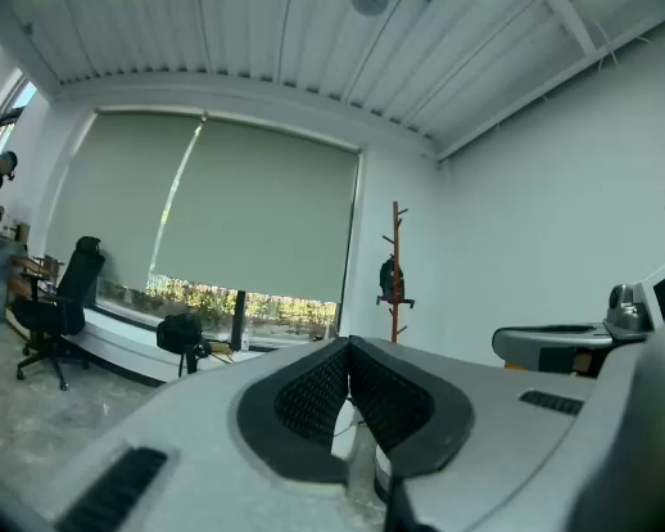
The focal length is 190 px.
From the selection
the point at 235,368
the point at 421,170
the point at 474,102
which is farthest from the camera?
the point at 421,170

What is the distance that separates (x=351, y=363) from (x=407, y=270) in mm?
1812

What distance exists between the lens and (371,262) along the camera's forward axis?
1678 millimetres

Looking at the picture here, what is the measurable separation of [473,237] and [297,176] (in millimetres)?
1776

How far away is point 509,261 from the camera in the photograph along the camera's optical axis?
1227 mm

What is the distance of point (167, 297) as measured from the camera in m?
1.410

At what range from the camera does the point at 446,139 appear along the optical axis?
5.774 ft

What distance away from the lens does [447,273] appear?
1840mm

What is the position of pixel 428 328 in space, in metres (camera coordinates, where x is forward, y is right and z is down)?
(1.800, 0.942, 0.639)

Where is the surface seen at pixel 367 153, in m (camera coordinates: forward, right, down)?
(1.727, 0.355, -1.125)

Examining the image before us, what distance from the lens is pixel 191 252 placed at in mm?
1409

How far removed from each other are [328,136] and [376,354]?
206.9cm

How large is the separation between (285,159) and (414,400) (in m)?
1.955

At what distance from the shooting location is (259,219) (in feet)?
5.172

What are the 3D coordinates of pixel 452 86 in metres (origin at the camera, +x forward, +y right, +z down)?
(1.119, 1.083, -1.573)

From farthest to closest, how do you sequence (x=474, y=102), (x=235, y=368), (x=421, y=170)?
(x=421, y=170) → (x=474, y=102) → (x=235, y=368)

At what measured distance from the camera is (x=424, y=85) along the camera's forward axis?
119.5cm

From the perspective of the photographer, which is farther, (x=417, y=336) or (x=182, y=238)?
(x=417, y=336)

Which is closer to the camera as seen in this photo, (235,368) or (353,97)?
(235,368)

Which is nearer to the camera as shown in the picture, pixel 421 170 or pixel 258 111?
pixel 258 111

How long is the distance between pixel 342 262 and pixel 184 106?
2187 mm

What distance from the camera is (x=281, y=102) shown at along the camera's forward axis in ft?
4.577

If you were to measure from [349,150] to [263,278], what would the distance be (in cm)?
155.4
